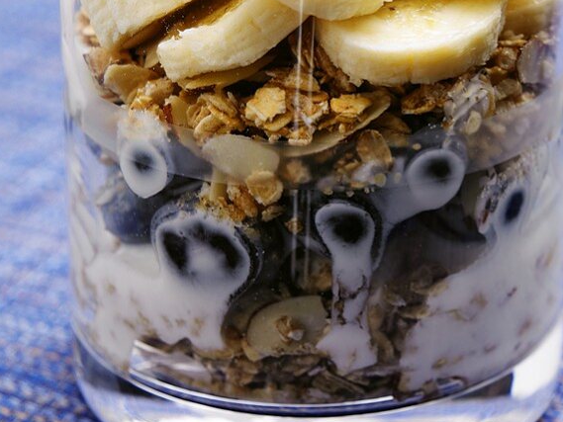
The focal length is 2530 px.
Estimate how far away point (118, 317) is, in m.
0.394
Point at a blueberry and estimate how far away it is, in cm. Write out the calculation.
Location: (204, 248)
Endpoints: (153, 217), (255, 278)
Size in the image = sqrt((255 - 153)**2 + (278 - 217)**2) = 119 px
Real size ~ 1.7 cm
Depth = focal length * real size / size in the image = 2530 * 1.7 / 119 = 36.1 cm
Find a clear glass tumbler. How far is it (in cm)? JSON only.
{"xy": [311, 211], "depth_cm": 36.8}
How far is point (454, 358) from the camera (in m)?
0.389
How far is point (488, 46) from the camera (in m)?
0.367
